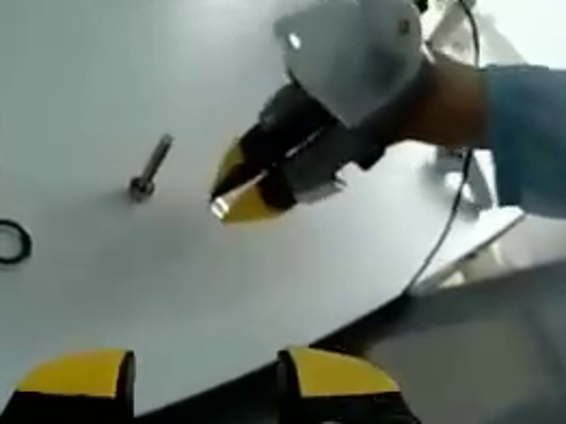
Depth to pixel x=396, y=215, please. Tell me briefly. The distance between the lens and pixel x=396, y=215 is 539 millimetres.
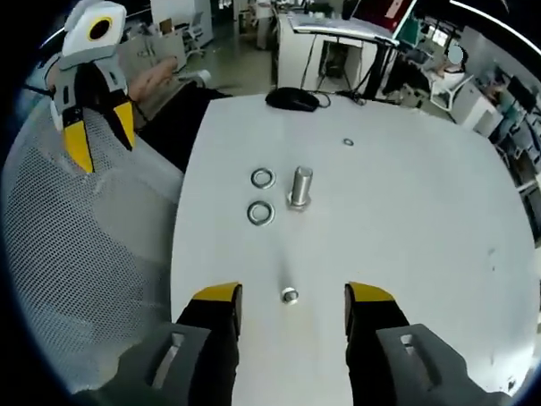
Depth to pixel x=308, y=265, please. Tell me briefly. The distance between the lens and pixel x=308, y=265 is 216 millimetres.
